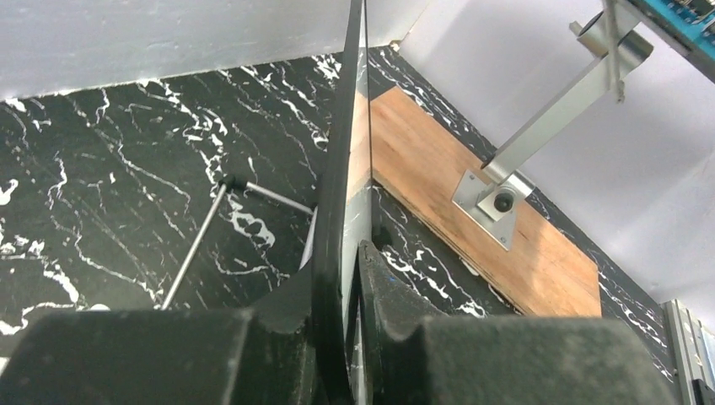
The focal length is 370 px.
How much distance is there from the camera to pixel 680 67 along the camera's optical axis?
21.89 inches

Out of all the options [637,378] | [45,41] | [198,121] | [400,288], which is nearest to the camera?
[637,378]

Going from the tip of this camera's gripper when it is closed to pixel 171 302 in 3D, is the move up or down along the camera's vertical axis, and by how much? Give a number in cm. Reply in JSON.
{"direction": "down", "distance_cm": 4.6}

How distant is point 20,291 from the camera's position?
20.4 cm

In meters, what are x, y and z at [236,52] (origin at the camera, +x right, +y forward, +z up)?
(-0.131, 0.414, 0.175)

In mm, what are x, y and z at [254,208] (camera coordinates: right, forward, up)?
(-85, 322, -2)

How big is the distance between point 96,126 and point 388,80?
0.46m

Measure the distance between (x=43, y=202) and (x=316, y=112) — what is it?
297mm

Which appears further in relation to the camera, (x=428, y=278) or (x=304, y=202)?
(x=428, y=278)

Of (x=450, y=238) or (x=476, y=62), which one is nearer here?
(x=450, y=238)

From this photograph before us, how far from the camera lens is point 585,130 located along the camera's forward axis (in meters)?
0.65

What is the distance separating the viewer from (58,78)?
0.919ft

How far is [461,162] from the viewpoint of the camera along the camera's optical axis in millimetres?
560

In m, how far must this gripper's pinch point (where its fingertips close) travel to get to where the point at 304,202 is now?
0.21

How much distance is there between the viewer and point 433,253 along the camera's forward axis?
415 millimetres

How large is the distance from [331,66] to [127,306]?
444 mm

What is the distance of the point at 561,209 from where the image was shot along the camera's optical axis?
69.9 cm

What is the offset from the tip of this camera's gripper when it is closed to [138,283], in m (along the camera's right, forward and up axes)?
(-0.138, 0.089, -0.034)

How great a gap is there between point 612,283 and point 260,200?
612 mm

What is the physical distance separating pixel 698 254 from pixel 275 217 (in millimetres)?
763

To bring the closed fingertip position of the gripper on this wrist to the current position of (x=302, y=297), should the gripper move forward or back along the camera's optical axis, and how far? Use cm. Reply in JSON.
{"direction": "back", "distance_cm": 6.3}

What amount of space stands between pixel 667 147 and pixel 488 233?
399 mm

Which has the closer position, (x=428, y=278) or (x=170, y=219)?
(x=170, y=219)

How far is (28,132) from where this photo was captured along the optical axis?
10.18 inches

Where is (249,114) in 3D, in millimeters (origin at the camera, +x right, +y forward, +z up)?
(-110, 393, 99)

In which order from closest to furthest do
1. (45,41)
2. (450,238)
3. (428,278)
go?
(45,41) < (428,278) < (450,238)

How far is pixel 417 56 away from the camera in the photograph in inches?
30.74
